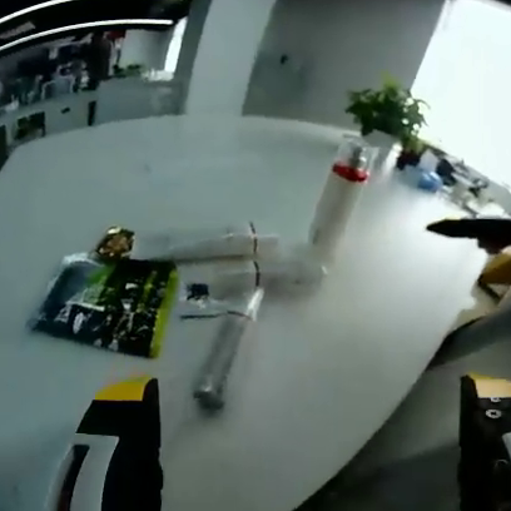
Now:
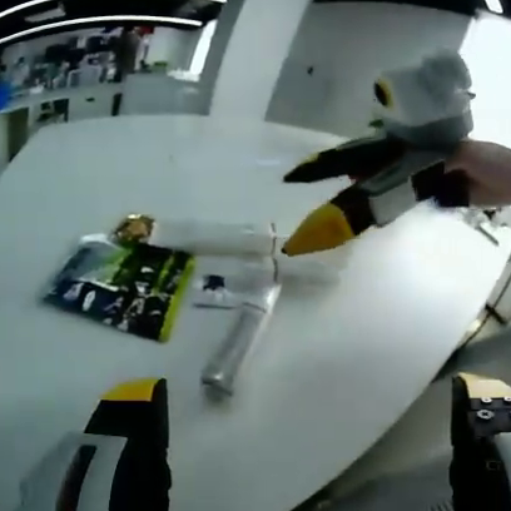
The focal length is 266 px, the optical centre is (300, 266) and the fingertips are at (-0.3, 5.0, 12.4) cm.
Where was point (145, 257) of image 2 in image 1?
[129, 273]
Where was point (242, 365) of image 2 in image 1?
[230, 374]
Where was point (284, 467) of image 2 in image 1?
[281, 472]
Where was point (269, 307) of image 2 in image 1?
[253, 313]
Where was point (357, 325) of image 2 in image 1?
[346, 320]
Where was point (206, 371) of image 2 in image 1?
[195, 384]
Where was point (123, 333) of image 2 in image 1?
[114, 353]
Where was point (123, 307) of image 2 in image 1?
[111, 326]
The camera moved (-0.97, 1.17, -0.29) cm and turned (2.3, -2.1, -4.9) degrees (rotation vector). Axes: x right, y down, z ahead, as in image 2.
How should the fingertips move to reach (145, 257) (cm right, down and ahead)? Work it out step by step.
In image 1: (129, 273)
Lens distortion: too large to triangulate
Depth ≈ 25.9 cm
Right of the camera ≈ -17.1 cm
Down from the camera ≈ -1.1 cm
From the fingertips = (right, down, depth) − fingertips = (-17.1, -1.1, 25.9) − (-0.3, 5.0, 12.4) = (-16.8, -6.1, 13.5) cm
Would the fingertips close on that exact spot? no
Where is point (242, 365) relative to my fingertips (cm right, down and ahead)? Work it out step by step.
In image 1: (230, 374)
Lens distortion: too large to triangulate
Depth ≈ 18.3 cm
Right of the camera ≈ -4.3 cm
Down from the camera ≈ 7.2 cm
From the fingertips = (right, down, depth) − fingertips = (-4.3, 7.2, 18.3) − (-0.3, 5.0, 12.4) = (-4.0, 2.2, 5.9) cm
Would the fingertips close on that exact spot? no
